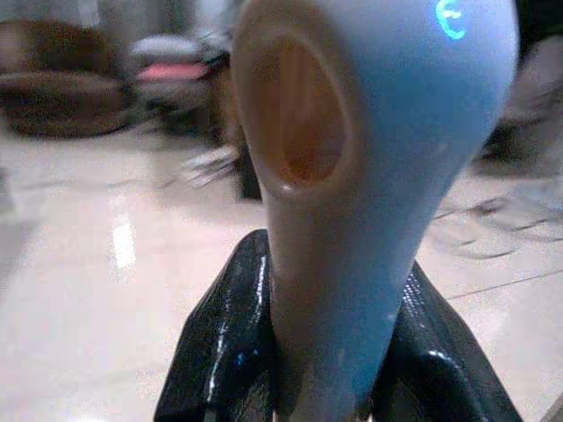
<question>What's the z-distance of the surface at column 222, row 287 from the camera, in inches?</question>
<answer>roughly 2.6 inches</answer>
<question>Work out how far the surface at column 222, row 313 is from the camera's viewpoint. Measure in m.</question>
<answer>roughly 0.060 metres</answer>
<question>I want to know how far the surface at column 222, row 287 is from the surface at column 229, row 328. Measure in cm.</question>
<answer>roughly 1.1 centimetres</answer>
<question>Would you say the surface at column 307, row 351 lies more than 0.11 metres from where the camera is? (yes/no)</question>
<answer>no</answer>
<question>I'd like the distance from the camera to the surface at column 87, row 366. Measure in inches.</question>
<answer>roughly 32.8 inches</answer>
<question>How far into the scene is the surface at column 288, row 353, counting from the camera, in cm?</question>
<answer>roughly 6.1 centimetres</answer>
